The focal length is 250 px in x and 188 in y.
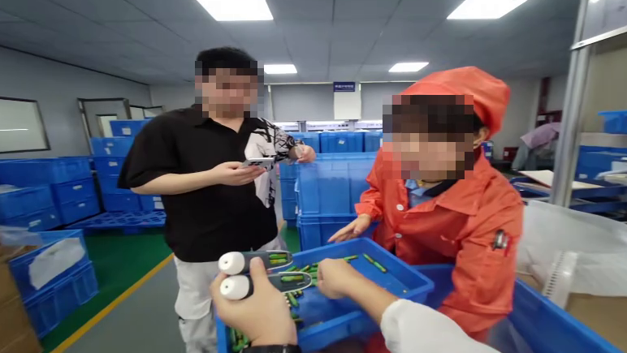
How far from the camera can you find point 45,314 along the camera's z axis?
168.0 cm

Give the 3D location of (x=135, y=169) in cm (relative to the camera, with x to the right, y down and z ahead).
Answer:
(-52.9, -3.0, 80.9)

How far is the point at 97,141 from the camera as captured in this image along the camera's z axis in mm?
2840

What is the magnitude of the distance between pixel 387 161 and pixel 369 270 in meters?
0.367

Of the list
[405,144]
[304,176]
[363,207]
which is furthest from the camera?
[304,176]

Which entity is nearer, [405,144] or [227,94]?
[405,144]

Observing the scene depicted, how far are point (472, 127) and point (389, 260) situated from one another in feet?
1.404

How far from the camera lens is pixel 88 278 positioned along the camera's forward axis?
1847 mm

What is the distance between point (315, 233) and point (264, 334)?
2.498ft

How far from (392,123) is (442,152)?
0.162 m

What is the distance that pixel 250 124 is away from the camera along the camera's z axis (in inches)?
38.42

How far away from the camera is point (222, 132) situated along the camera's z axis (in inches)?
35.78

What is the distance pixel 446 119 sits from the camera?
0.409 metres

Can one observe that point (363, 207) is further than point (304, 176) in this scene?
No

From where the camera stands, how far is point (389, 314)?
0.348m

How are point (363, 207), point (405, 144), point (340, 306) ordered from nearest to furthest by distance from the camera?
point (340, 306), point (405, 144), point (363, 207)

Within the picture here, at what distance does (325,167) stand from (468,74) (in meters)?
0.648

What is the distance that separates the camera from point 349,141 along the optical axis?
7.964ft

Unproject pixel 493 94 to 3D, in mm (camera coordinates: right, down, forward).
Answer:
(295, -177, 377)

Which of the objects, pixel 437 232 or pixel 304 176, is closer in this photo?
pixel 437 232

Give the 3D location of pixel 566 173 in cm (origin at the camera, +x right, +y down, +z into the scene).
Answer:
(90.6, -1.3, 82.6)

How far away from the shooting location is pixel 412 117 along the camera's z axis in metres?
0.445

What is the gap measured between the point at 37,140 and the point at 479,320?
533.1cm
